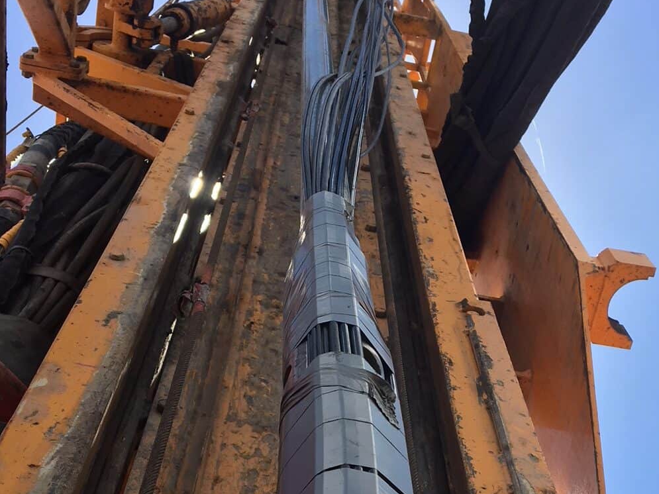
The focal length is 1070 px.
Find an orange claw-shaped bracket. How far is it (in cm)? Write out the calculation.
Pixel: (605, 289)
Edge pixels: (599, 343), (621, 252)
Size in the image = sqrt((621 - 599)^2 + (343 - 252)^2) = 94 px
Physical size: about 23.3 cm
Depth = focal length * physical size / size in the image = 1070 * 23.3 / 94 = 265.2 cm
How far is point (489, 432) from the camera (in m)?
1.92
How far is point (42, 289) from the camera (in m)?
2.63
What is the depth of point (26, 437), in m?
1.56
